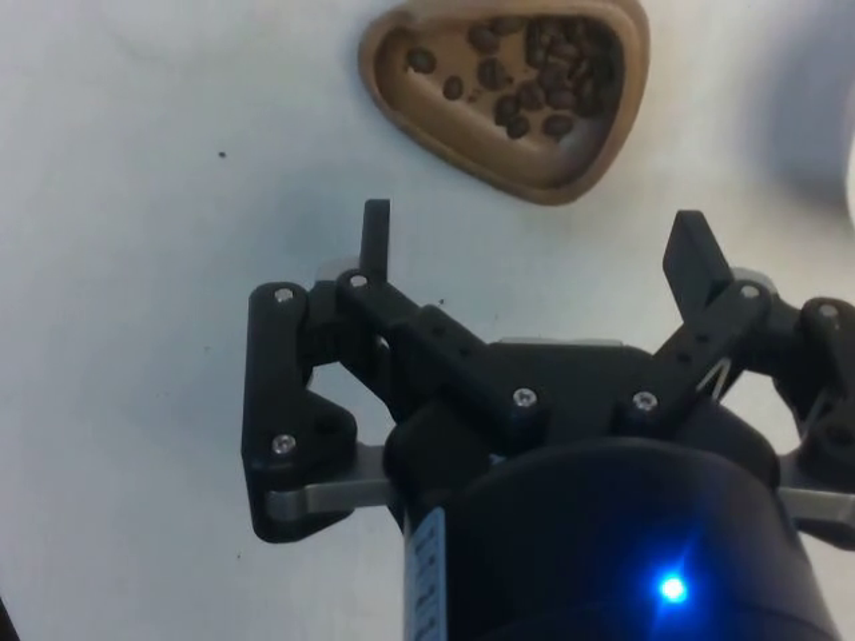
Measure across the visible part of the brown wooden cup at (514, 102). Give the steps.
Actual span ≈ 8.9 cm
Edge pixels: (376, 102), (639, 102)
Span in pixels = 639 − 376 = 263 px
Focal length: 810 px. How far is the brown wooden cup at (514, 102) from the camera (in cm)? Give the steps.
Depth = focal length × actual span / span in pixels = 810 × 8.9 / 263 = 27.4 cm
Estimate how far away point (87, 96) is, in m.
0.31
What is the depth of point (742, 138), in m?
0.30
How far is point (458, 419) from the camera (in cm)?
14.4
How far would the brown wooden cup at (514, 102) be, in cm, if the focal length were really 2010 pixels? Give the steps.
Depth = focal length × actual span / span in pixels = 2010 × 8.9 / 263 = 68.0 cm
